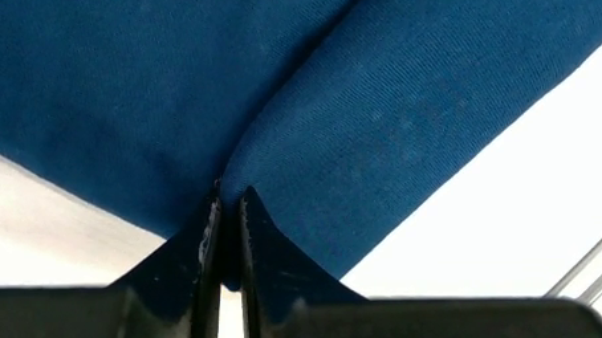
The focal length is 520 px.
[request] What's the sideways correction so the jaws line up with the navy cloth near (x=306, y=5)?
[reply] 0.021 m right
[request] Is the navy cloth near (x=306, y=5) beyond where the jaws end up after a 0.015 m advance along their pointing direction?
[reply] yes
